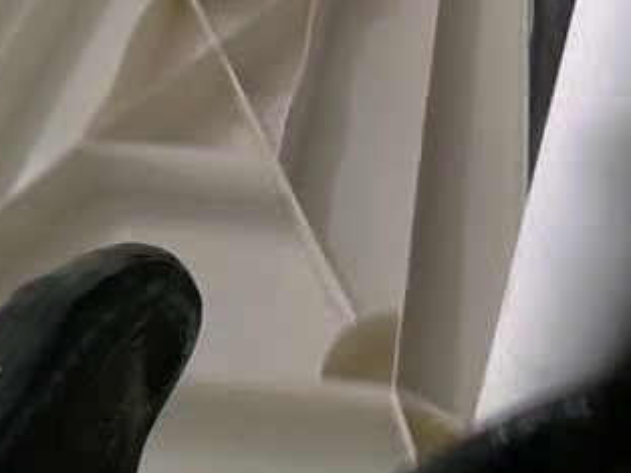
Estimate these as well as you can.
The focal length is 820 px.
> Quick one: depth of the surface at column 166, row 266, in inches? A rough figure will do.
The depth is 4 inches.
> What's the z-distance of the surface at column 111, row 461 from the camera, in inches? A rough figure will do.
Around 3 inches.
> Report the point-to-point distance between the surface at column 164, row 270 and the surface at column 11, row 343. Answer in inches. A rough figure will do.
Approximately 1 inch.
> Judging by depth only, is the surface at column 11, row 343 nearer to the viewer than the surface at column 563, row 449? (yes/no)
yes
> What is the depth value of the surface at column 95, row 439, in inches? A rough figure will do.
I'd estimate 3 inches.
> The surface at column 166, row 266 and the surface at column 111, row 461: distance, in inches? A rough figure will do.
Roughly 1 inch in a straight line.
